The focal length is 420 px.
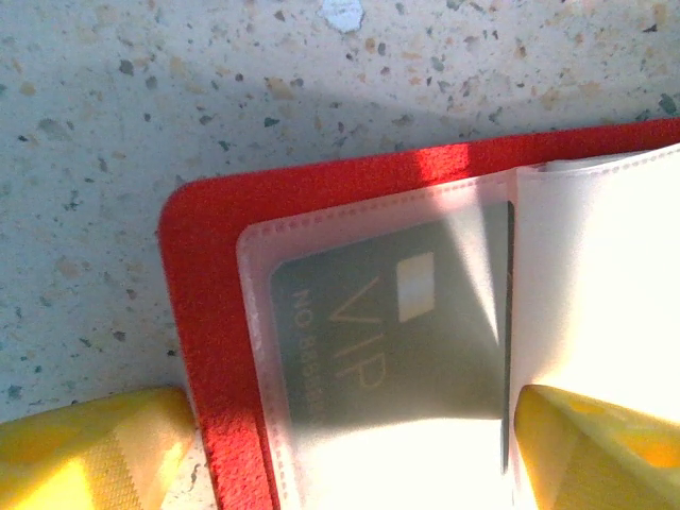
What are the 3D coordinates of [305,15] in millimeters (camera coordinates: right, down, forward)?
(-6, -43, 74)

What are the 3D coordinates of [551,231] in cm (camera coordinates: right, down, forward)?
(4.2, -0.5, 8.2)

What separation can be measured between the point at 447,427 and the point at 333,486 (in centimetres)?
2.7

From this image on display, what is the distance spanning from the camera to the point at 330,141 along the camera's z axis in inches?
3.17

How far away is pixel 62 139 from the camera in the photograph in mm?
73

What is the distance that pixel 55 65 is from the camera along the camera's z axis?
0.070 m

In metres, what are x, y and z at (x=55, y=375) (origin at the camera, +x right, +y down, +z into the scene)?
(-0.059, 0.025, 0.084)

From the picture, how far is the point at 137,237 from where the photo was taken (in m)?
0.080

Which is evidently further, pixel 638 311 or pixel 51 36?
pixel 638 311

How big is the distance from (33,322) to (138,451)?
0.109 ft

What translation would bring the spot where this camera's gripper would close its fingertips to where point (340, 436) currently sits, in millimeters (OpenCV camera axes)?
(-1, -2, -21)

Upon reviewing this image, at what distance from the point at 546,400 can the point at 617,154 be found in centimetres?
5.4

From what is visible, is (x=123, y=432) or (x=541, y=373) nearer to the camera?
(x=123, y=432)

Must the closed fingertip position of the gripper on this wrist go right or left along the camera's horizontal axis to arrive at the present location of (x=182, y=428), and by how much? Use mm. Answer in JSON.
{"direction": "left", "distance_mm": 36}

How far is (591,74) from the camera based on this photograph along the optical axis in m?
0.085

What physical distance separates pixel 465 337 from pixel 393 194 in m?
0.035

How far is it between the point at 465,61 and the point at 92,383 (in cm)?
10.0

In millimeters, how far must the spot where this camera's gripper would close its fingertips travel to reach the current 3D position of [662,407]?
81

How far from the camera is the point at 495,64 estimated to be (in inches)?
3.21

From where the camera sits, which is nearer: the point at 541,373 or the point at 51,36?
the point at 51,36

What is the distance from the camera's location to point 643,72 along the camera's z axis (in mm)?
86

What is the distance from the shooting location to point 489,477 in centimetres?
9.8

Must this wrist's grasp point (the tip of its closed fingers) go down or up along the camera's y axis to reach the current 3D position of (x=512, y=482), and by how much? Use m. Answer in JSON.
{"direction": "down", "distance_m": 0.023}

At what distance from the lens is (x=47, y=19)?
0.069m

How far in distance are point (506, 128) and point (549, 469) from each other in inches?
2.70
